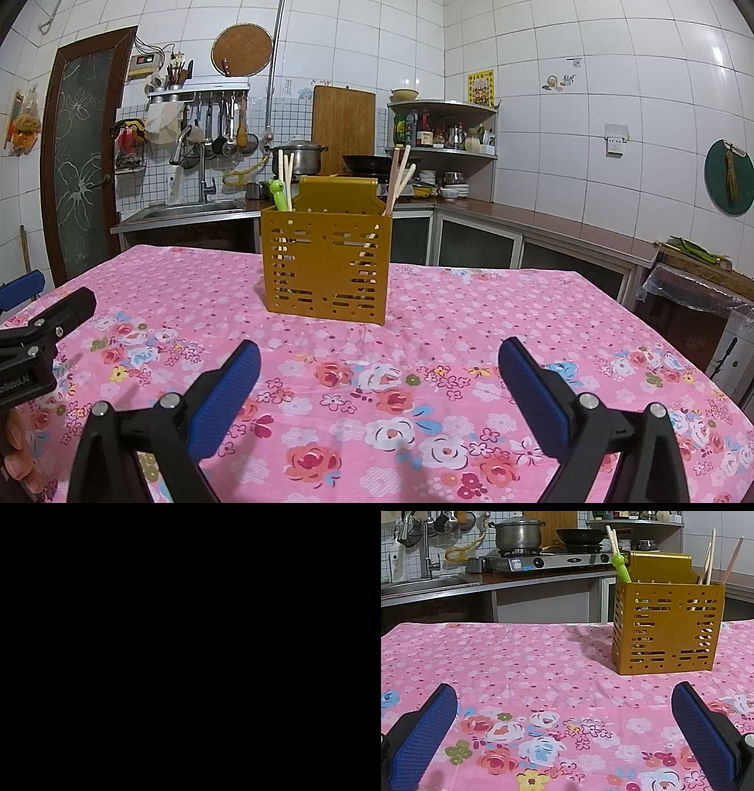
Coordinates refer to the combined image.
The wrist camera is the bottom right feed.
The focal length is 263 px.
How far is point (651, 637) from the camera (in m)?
0.335
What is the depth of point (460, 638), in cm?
46.6
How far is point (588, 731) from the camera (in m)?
0.241
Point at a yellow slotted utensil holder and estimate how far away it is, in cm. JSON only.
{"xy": [667, 629], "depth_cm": 33.2}
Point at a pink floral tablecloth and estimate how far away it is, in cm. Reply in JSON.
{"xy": [520, 673], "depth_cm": 34.8}
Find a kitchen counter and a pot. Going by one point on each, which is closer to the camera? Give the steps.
Kitchen counter: at (478, 588), depth: about 99.8 cm
Pot: at (519, 533), depth: about 124.9 cm
Comparison: 99.8 < 124.9
Answer: kitchen counter
